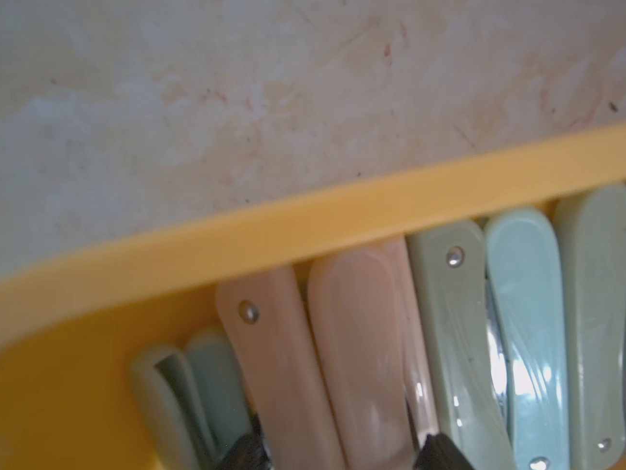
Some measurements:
The spot at (579, 401) sits 96 millimetres from the camera.
The spot at (132, 137) has a depth from the camera of 85 millimetres.
In camera coordinates, the spot at (144, 0) has a depth of 80 millimetres.
Seen from the camera, the spot at (260, 0) lies at a depth of 82 millimetres.
In this image, the depth of the spot at (196, 46) is roughly 83 millimetres.
Measured from the camera, the spot at (580, 96) is 92 millimetres away.
